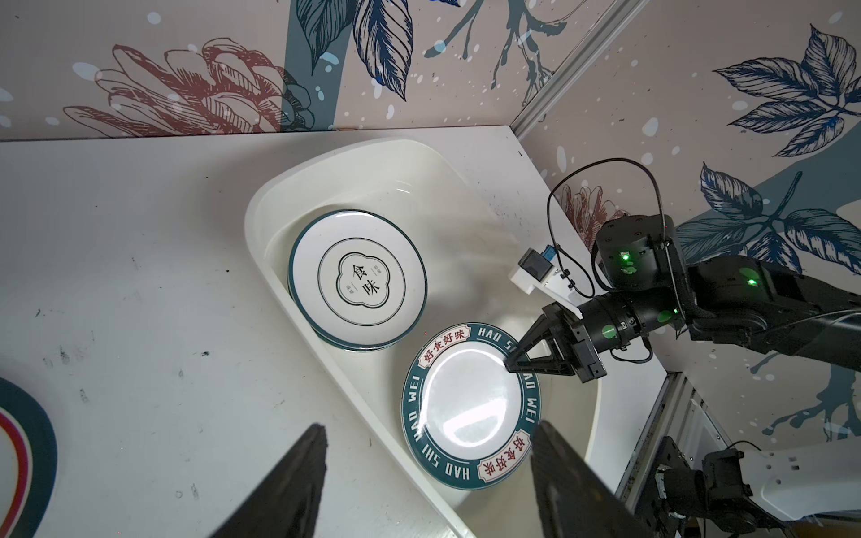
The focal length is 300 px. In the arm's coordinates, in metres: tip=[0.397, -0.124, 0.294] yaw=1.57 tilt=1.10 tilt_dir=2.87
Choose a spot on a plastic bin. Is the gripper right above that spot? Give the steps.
Plastic bin: at (372, 186)
Spot straight below the gripper: (295, 460)
Error right in the picture ≈ 0.036 m
Error up in the picture ≈ 0.331 m
Picture right, in the arm's axes = (cos(yaw), sin(yaw)) = (cos(1.57), sin(1.57)) = (0.001, 1.000)
Picture up, in the arm's axes = (-sin(yaw), cos(yaw)) = (-1.000, 0.001)
Move = error right * picture right + error up * picture up = 0.036 * (0.001, 1.000) + 0.331 * (-1.000, 0.001) = (-0.331, 0.036) m
Target = tip + move = (0.397, -0.124) + (-0.331, 0.036) = (0.066, -0.088) m
Distance to move = sqrt((-0.331)^2 + 0.036^2) = 0.333 m
Lined up (within 0.02 m)? 0.333 >= 0.02, so no
